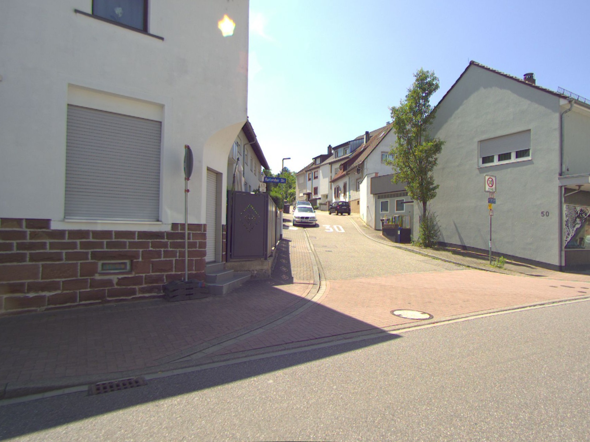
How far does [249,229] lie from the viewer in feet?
32.3

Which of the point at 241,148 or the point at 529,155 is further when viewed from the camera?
the point at 241,148

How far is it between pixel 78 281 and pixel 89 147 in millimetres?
2400

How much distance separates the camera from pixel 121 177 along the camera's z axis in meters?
7.17

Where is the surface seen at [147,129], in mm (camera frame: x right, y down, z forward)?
(-3041, -1810, 7517)

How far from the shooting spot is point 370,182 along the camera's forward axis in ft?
88.2

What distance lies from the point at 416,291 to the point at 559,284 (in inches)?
198

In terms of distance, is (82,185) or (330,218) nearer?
(82,185)

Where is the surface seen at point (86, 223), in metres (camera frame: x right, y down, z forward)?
(-3.80, 0.04, 6.64)

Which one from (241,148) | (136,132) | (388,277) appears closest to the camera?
(136,132)

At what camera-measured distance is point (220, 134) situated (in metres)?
8.61

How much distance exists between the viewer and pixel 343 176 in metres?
46.1

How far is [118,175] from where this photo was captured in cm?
718

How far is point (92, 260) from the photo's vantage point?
6.69 m

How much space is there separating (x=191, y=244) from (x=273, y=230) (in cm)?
683

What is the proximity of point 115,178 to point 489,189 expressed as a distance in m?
13.1

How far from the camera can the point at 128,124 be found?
7295 mm

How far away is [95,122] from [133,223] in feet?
6.46

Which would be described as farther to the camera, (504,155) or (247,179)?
(247,179)

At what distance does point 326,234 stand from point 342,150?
41.9m

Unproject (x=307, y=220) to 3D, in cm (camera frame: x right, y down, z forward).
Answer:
(89, -3, 2613)

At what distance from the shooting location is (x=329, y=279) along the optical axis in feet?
32.8

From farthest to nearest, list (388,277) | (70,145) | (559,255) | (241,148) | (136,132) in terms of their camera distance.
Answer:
(241,148), (559,255), (388,277), (136,132), (70,145)
